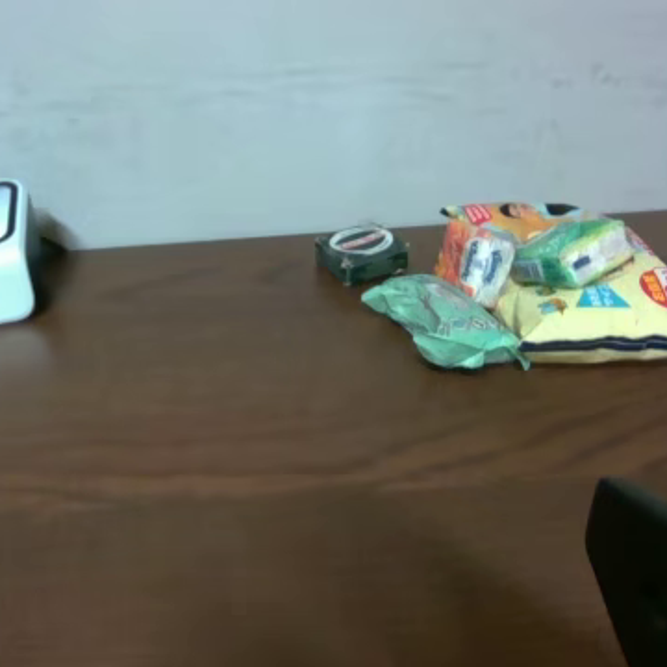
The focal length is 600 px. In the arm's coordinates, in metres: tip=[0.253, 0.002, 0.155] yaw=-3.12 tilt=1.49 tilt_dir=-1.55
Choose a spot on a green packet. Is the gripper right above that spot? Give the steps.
Green packet: at (445, 321)
Spot straight below the gripper: below the image
Offset right in the image ≈ 0.114 m
Offset up in the image ≈ 0.285 m
Image right, in the arm's axes = (cos(yaw), sin(yaw)) = (cos(-3.12), sin(-3.12)) = (-1.000, -0.022)
Image up, in the arm's axes = (-sin(yaw), cos(yaw)) = (0.022, -1.000)
Move = offset right × image right + offset up × image up = 0.114 × (-1.000, -0.022) + 0.285 × (0.022, -1.000) = (-0.108, -0.288) m
Goal = tip + move = (0.253, 0.002) + (-0.108, -0.288) = (0.145, -0.286) m
Length of the move = √((-0.108)² + (-0.288)²) = 0.308 m
Lined up (within 0.02 m)? 0.308 ≥ 0.02, so no
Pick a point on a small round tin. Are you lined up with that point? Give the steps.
Small round tin: at (360, 251)
Spot straight below the gripper: below the image
Offset right in the image ≈ 0.073 m
Offset up in the image ≈ 0.396 m
Image right, in the arm's axes = (cos(yaw), sin(yaw)) = (cos(-3.12), sin(-3.12)) = (-1.000, -0.022)
Image up, in the arm's axes = (-sin(yaw), cos(yaw)) = (0.022, -1.000)
Move = offset right × image right + offset up × image up = 0.073 × (-1.000, -0.022) + 0.396 × (0.022, -1.000) = (-0.064, -0.398) m
Goal = tip + move = (0.253, 0.002) + (-0.064, -0.398) = (0.189, -0.396) m
Length of the move = √((-0.064)² + (-0.398)²) = 0.403 m
Lined up (within 0.02 m)? 0.403 ≥ 0.02, so no
